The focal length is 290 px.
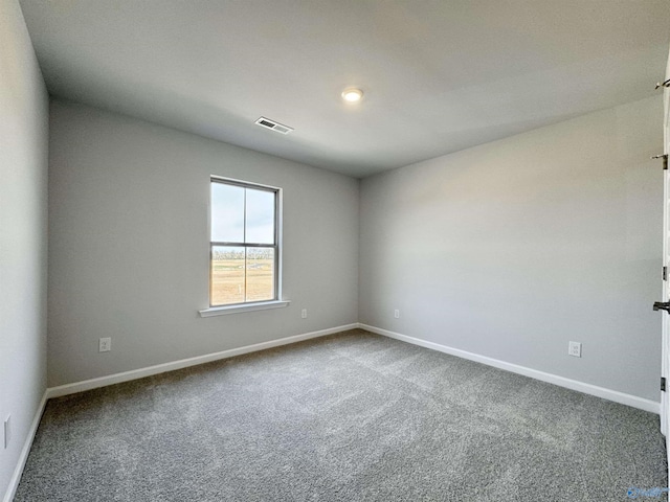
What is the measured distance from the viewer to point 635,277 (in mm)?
2352

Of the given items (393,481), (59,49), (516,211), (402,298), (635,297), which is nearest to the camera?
(393,481)

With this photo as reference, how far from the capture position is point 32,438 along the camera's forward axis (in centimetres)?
183

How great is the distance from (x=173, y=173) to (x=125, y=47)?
4.33 ft

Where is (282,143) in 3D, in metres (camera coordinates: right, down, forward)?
(-0.61, -1.23, 3.36)

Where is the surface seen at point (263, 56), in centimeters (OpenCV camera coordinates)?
(-46, -125, 188)

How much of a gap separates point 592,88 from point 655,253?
1.36 metres

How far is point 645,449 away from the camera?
180cm

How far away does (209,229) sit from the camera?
326 centimetres

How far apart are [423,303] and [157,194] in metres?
3.33

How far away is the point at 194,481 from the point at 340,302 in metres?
3.17

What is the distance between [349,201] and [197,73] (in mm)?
2894

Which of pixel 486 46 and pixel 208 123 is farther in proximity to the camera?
pixel 208 123

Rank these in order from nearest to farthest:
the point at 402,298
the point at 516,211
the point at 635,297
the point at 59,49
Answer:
the point at 59,49 → the point at 635,297 → the point at 516,211 → the point at 402,298

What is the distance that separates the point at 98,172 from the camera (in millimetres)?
2594

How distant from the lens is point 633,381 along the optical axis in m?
2.35

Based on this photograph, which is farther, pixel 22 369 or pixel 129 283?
pixel 129 283

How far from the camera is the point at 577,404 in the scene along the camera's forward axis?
7.75 feet

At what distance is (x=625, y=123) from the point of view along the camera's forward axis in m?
2.40

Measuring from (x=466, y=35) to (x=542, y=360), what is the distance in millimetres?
2863

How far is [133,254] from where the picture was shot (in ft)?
9.09

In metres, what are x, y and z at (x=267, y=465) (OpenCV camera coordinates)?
(-0.38, 1.21, 1.65)
